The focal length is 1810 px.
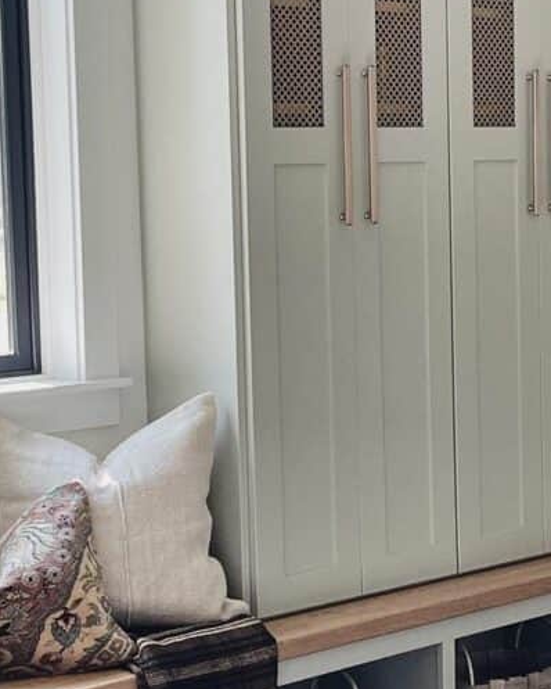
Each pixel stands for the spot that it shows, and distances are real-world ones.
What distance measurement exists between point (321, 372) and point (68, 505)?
0.73 metres

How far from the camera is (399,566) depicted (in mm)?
4375

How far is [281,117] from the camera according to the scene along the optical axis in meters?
4.09

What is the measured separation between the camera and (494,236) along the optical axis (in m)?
4.53

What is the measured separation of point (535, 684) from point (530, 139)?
138 cm

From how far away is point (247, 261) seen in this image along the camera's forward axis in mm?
4046

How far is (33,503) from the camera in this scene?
3.87 meters

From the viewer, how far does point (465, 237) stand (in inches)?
176

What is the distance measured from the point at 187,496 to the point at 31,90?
3.27 feet

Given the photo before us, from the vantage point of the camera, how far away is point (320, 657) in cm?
406

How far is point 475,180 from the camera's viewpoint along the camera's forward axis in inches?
176

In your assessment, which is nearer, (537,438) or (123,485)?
(123,485)

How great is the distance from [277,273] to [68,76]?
2.10 ft

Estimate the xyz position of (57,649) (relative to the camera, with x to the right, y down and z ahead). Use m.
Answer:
(-0.44, 0.62, 3.67)

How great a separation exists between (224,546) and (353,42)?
3.93ft

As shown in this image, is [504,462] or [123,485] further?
[504,462]

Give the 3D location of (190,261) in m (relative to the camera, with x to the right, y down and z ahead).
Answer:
(-0.19, -0.19, 4.15)

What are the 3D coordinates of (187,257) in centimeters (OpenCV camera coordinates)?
(-20, -20, 416)

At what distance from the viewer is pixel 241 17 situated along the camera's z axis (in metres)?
4.00

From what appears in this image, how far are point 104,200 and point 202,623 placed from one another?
100 centimetres
